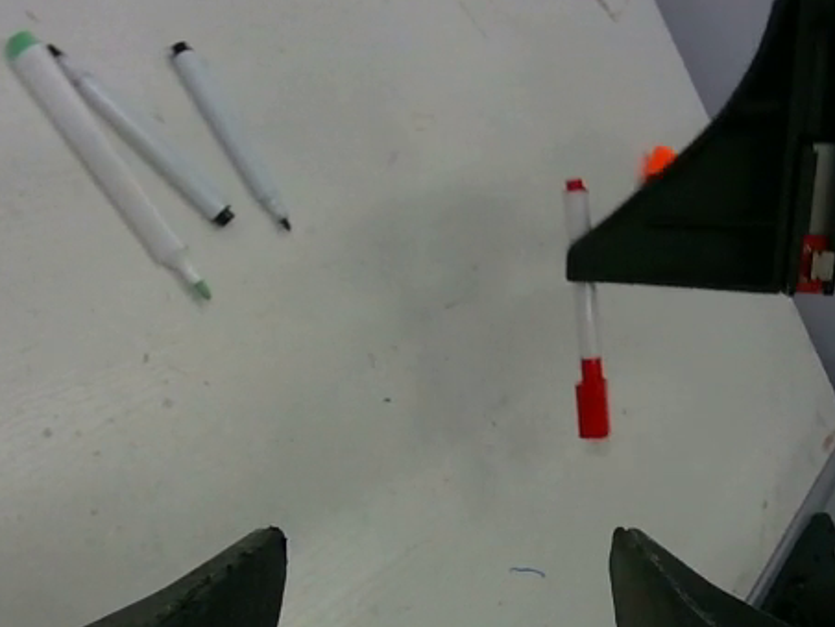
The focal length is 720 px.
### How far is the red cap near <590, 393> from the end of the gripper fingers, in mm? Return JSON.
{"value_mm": 160}

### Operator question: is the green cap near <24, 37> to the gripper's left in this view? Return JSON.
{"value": true}

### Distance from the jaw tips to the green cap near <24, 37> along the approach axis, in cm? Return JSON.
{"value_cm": 19.6}

